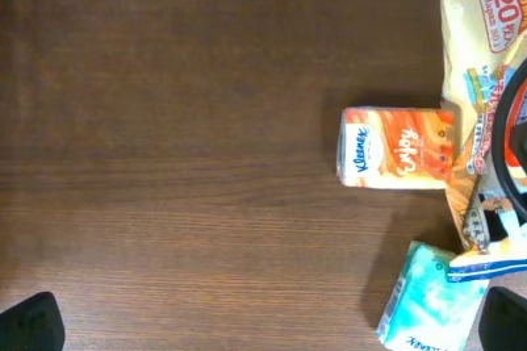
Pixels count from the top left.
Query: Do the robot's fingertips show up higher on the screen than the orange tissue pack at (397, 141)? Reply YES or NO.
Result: NO
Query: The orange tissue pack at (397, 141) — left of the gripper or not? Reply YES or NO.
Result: NO
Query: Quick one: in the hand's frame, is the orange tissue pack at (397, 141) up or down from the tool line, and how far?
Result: 42 millimeters down
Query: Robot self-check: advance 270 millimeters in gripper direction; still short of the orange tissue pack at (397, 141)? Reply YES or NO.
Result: NO
